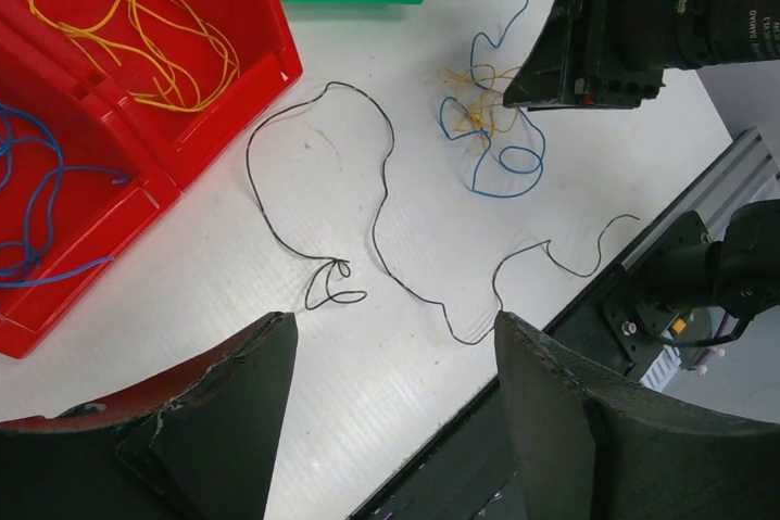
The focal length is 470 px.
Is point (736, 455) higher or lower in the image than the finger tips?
In the image, point (736, 455) appears lower than the finger tips.

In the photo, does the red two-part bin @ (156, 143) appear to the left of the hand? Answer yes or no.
Yes.

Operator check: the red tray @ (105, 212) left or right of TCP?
Hmm, left.

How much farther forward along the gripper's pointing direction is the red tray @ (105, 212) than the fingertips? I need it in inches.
I'd say 3.8 in.

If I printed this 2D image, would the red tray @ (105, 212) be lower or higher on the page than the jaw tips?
The red tray @ (105, 212) is higher in the 2D image.

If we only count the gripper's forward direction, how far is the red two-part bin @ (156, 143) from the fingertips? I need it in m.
Approximately 0.128 m.

